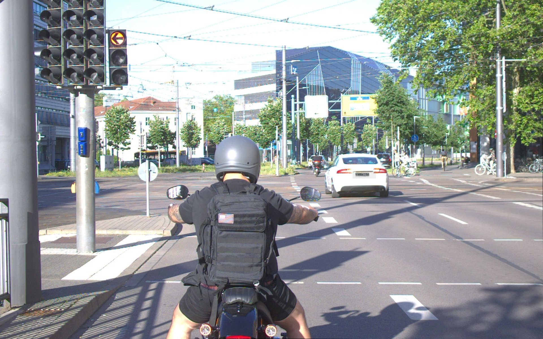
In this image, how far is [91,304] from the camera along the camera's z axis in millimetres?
8864

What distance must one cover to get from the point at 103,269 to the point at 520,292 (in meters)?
5.16

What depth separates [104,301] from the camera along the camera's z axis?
929 centimetres

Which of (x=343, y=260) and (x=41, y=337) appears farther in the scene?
(x=343, y=260)

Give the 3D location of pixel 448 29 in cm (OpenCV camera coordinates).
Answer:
(1159, -881, 6267)

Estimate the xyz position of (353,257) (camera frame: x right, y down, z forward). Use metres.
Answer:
(1.21, 1.32, 14.04)

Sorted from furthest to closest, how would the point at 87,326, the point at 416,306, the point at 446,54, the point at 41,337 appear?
the point at 446,54, the point at 416,306, the point at 87,326, the point at 41,337

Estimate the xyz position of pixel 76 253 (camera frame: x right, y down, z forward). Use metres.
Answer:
(-2.77, 1.25, 13.89)

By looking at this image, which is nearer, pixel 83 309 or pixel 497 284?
pixel 83 309

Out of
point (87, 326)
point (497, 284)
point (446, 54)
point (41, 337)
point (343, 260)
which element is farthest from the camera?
point (446, 54)

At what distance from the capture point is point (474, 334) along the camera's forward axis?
8.34 m

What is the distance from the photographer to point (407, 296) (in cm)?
1034

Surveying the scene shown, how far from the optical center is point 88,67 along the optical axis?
13.7m

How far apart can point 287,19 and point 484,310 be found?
24.3 meters

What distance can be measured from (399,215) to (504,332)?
14367 millimetres

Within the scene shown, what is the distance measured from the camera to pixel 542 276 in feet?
39.9

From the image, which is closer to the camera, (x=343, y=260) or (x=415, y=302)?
(x=415, y=302)

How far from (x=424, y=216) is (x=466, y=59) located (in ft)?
145

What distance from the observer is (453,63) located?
69.4 metres

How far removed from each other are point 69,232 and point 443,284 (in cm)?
801

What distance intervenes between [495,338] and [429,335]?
1.80 feet

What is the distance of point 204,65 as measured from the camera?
4404cm

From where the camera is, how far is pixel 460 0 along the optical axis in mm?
61233
